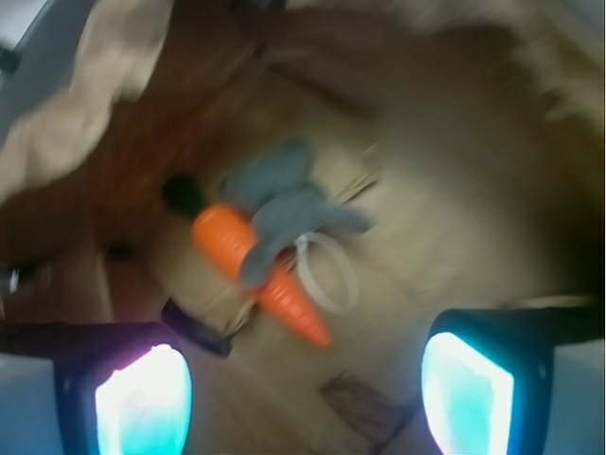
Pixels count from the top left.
What depth does the camera see pixel (339, 238) at?
Answer:
8.4 inches
